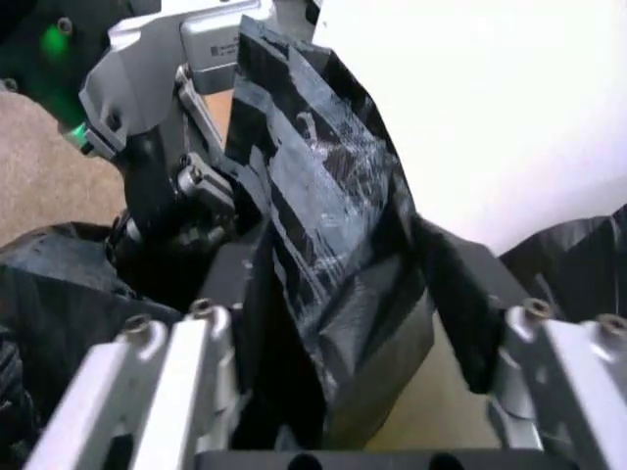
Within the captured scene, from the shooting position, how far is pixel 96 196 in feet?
1.774

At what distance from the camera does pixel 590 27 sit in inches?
12.49

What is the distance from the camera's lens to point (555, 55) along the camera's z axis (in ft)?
1.128

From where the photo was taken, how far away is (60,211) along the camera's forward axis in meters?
0.506

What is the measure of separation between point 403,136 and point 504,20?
0.637 ft

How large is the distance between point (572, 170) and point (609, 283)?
11.1 cm

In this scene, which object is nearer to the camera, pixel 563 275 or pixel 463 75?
pixel 563 275

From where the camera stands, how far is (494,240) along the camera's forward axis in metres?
0.423

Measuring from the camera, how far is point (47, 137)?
55.8 cm

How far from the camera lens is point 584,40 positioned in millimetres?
322

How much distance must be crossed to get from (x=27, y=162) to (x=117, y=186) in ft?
0.443

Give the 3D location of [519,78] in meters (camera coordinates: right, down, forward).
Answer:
(0.253, -0.142, 0.378)

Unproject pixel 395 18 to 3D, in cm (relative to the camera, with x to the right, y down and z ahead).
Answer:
(14.6, -28.1, 54.1)

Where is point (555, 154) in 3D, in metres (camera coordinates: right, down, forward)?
(0.277, -0.069, 0.353)

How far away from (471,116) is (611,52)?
148mm

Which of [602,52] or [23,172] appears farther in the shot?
[23,172]

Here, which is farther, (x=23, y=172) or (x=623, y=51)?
(x=23, y=172)

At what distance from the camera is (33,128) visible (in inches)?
21.92

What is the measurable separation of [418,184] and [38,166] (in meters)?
0.639

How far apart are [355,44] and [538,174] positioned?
0.402 metres

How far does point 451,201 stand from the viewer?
0.477m
